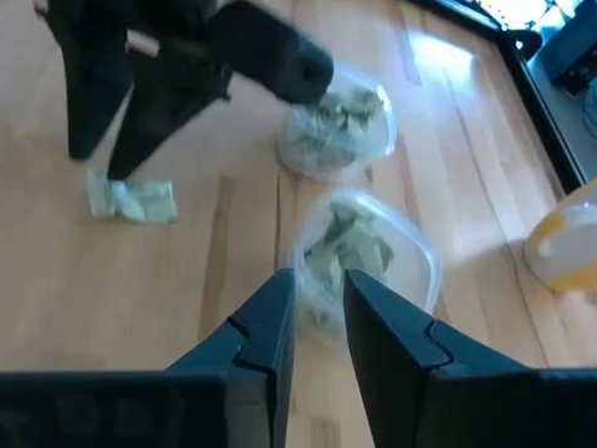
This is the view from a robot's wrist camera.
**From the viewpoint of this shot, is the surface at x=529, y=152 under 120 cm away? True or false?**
true

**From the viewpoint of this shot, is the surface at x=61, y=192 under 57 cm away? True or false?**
true

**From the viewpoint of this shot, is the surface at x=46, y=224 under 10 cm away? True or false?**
false

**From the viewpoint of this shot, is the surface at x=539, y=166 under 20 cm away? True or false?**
false

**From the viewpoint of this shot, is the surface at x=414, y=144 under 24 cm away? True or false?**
false

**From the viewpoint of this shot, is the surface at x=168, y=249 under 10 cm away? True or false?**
false

